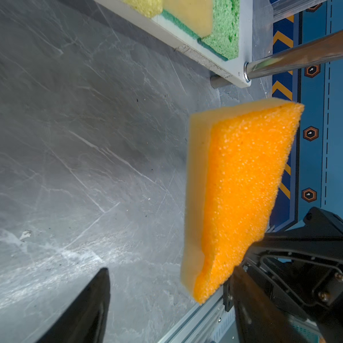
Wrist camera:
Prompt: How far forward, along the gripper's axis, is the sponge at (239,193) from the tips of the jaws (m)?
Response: around 0.026 m

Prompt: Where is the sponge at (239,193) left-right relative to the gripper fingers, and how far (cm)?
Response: 3.8 cm right

